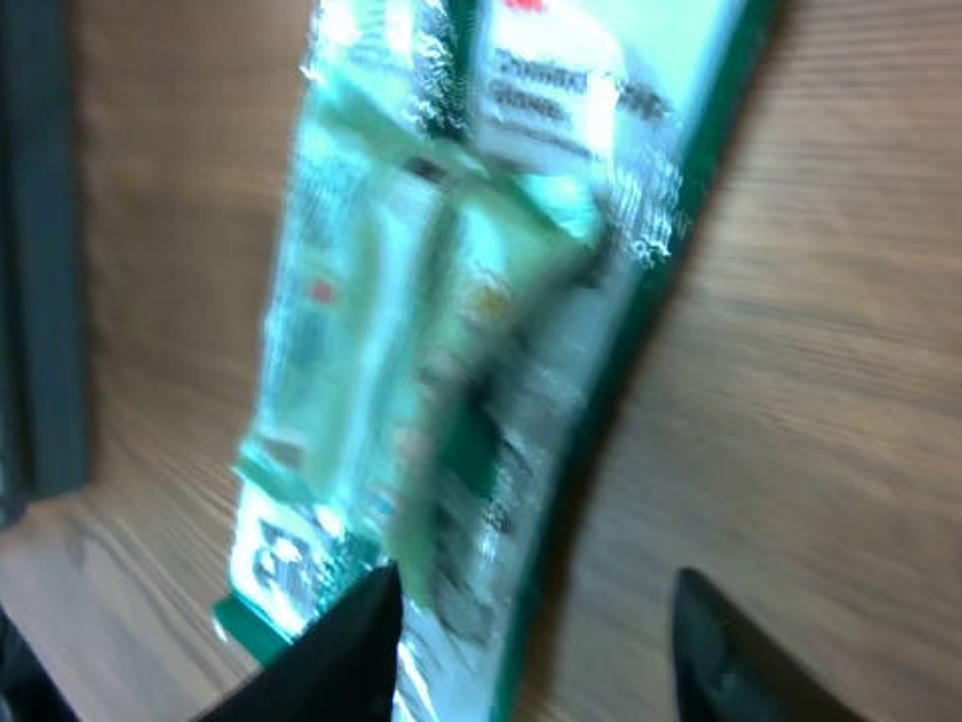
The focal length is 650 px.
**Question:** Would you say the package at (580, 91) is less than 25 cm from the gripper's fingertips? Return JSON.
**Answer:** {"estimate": true}

